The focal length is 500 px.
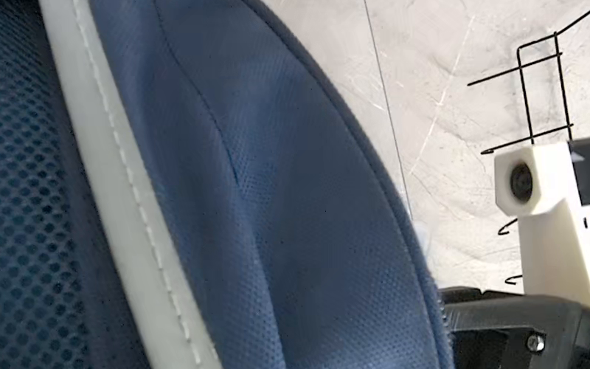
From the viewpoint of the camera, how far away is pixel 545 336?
7.77 inches

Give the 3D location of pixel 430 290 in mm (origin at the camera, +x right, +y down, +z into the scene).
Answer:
(29, 22, 105)

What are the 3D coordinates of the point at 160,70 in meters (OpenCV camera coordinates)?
(-0.026, -0.019, 0.097)

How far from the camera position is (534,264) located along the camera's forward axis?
0.24m

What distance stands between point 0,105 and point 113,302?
3.5cm

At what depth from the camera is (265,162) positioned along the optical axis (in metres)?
0.11

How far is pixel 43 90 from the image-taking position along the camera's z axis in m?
0.09

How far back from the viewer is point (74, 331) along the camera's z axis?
0.07 metres

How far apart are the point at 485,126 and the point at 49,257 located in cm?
63.0

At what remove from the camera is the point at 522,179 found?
0.824ft

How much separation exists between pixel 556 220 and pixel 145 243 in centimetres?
22.1

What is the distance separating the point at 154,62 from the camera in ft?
0.32

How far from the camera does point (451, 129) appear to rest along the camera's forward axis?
64.9 centimetres

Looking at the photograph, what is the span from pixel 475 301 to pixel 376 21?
50.8 centimetres

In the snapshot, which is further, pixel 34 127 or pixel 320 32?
pixel 320 32

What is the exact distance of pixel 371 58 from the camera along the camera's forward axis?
668mm

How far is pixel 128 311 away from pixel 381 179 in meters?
0.06

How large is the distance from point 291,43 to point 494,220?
0.59 meters

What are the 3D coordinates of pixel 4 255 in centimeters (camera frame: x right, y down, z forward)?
(-4.3, 1.0, 7.0)
